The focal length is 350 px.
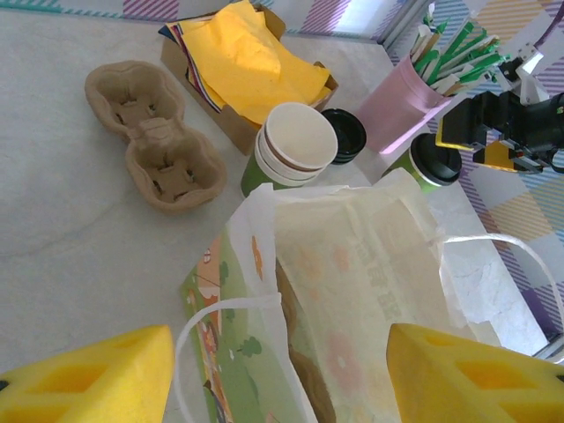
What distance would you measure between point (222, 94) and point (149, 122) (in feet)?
0.443

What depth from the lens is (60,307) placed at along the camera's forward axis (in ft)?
1.148

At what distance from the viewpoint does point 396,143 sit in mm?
626

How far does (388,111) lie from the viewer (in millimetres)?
576

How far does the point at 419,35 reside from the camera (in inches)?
19.34

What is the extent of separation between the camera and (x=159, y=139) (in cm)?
41.4

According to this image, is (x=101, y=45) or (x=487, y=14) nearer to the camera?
(x=101, y=45)

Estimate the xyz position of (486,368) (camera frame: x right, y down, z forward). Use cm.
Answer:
(4.3, 3.2, 7.1)

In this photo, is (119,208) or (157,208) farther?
(119,208)

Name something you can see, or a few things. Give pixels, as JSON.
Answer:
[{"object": "paper bag", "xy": [352, 256]}]

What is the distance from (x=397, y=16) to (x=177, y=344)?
0.829 meters

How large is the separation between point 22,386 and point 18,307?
0.349 metres

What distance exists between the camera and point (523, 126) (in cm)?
37.5

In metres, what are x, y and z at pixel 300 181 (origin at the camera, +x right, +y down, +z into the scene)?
(0.027, -0.036, 0.398)

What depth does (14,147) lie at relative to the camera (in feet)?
1.301

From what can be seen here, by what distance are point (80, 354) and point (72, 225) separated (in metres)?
0.366

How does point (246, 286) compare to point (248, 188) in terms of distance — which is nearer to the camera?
point (246, 286)

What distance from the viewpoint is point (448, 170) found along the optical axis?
19.78 inches
